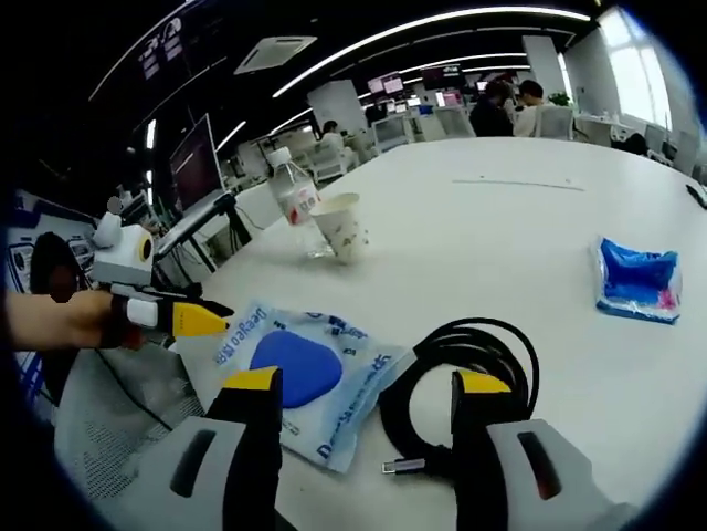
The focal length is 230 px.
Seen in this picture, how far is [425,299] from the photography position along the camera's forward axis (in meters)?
0.226

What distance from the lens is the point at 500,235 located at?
26.3cm

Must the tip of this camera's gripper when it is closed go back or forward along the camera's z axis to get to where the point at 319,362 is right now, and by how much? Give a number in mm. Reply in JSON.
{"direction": "forward", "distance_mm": 60}

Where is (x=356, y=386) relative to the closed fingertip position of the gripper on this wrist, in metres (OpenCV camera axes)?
(-0.017, 0.032, 0.031)

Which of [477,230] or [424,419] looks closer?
[424,419]

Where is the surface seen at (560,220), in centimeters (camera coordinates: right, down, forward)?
(28.3, -7.1, 24.0)

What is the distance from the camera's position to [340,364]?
0.181 meters

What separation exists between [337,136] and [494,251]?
2904 millimetres

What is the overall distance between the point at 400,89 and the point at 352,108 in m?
2.957

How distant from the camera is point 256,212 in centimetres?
182.5

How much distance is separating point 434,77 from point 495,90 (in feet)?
4.512

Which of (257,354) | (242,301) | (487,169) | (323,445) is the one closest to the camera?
(323,445)

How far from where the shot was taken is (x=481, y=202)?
345 millimetres

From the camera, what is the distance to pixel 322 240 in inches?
13.97

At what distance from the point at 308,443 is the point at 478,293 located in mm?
197

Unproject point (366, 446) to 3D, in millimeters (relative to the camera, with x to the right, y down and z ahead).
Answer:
(2, 124, 129)

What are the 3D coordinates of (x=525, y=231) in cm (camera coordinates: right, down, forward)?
(21.3, -5.0, 25.1)

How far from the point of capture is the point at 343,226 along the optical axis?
0.283 meters

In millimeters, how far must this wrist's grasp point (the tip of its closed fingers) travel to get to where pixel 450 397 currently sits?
63

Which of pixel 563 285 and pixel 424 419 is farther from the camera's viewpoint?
pixel 563 285

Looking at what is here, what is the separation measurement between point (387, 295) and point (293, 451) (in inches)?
7.09

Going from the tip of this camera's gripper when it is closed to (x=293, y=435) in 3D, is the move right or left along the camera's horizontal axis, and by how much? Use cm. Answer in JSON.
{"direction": "left", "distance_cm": 6.5}

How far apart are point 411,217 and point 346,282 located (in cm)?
16.8

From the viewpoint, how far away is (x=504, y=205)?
31.8cm

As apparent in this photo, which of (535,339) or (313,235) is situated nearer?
(535,339)

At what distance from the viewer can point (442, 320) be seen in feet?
0.652

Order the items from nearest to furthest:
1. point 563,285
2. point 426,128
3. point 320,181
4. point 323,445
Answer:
point 323,445
point 563,285
point 320,181
point 426,128
